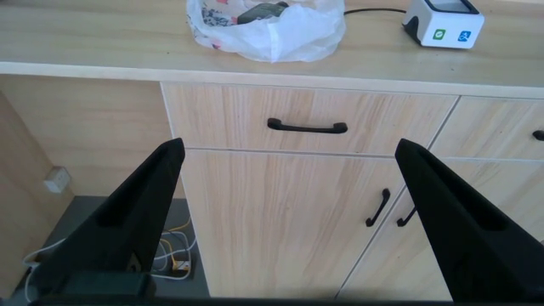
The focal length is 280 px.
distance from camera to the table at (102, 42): 44.9 centimeters
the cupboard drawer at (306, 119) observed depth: 46.0 centimeters
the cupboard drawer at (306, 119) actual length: 44.3 centimeters
